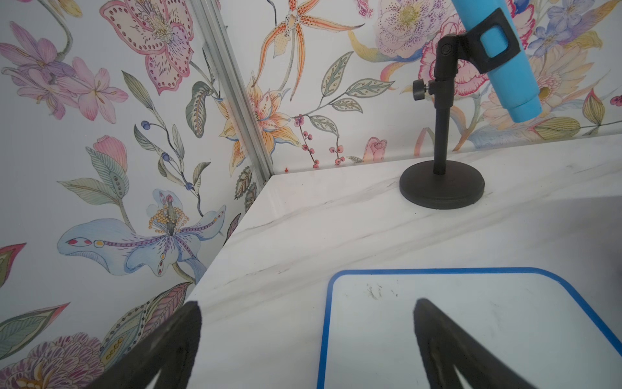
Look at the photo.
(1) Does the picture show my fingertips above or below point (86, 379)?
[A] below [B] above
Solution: [B] above
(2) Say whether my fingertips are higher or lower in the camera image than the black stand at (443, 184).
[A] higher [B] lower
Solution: [B] lower
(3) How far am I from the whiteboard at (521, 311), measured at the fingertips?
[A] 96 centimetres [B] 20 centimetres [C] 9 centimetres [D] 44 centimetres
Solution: [B] 20 centimetres
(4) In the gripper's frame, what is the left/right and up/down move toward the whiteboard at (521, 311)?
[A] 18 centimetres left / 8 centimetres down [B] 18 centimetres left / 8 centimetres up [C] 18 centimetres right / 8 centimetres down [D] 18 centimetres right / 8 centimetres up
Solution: [C] 18 centimetres right / 8 centimetres down
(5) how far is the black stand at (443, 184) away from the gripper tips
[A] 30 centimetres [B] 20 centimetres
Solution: [A] 30 centimetres
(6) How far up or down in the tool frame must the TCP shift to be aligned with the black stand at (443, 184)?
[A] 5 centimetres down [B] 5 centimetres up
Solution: [A] 5 centimetres down
